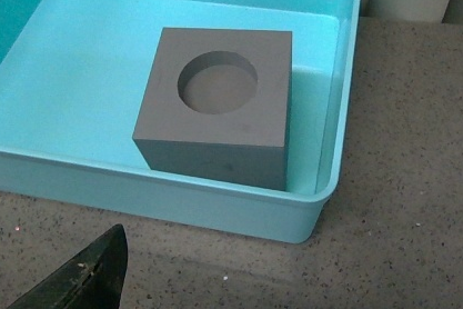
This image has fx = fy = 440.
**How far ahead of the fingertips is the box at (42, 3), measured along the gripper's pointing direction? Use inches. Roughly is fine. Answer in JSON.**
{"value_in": 15}

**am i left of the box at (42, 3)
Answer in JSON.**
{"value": false}

